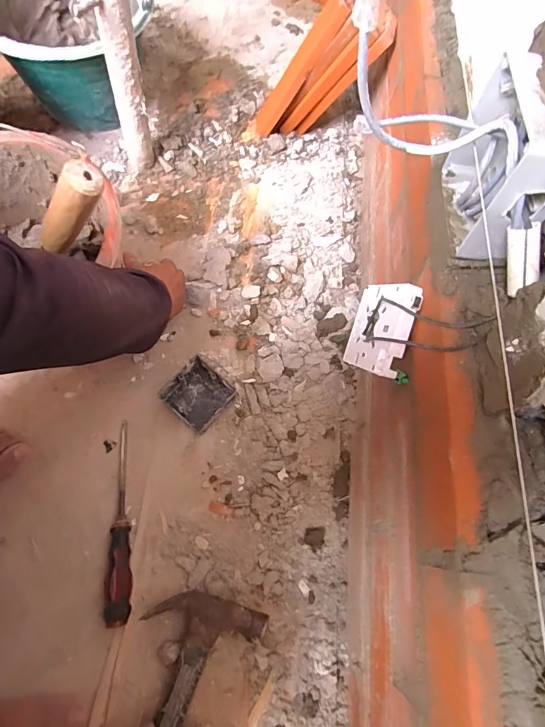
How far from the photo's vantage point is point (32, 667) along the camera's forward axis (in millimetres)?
433

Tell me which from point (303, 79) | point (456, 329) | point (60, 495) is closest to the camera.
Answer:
point (456, 329)

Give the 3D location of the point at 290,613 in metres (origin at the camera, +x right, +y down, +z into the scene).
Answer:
(0.021, 0.286, 0.463)

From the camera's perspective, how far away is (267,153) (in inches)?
29.90

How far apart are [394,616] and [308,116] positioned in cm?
79.5

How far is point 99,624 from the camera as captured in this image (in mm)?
451

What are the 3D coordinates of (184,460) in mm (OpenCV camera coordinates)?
(-114, 126, 526)

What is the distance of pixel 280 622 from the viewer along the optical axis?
0.459 metres

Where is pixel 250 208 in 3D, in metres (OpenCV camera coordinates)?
(-0.039, -0.277, 0.705)

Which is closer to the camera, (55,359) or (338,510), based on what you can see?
(55,359)

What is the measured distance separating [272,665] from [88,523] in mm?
264

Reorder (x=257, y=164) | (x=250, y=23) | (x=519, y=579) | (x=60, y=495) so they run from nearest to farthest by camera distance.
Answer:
(x=519, y=579), (x=60, y=495), (x=257, y=164), (x=250, y=23)

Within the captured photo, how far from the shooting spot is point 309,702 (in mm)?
425

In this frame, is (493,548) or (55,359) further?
(55,359)

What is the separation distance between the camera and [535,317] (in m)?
0.260

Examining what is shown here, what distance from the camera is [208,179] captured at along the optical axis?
28.87 inches

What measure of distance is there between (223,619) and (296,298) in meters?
0.430

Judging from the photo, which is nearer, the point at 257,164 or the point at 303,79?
the point at 303,79

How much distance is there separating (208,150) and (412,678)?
813 mm

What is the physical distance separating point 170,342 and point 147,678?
40.0 centimetres

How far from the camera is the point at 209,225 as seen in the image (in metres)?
0.687

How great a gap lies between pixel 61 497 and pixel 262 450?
9.91 inches

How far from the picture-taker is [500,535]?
24.4 cm
